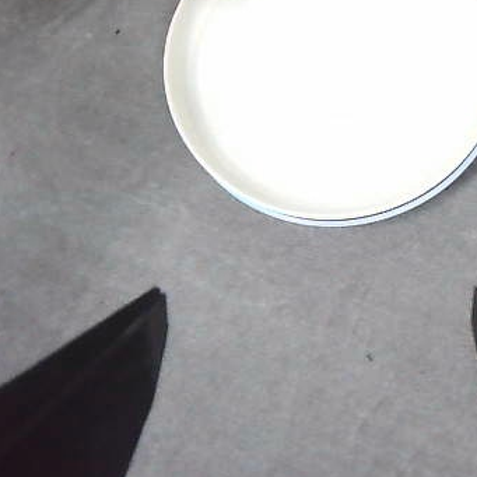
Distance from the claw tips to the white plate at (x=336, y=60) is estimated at 30 centimeters.
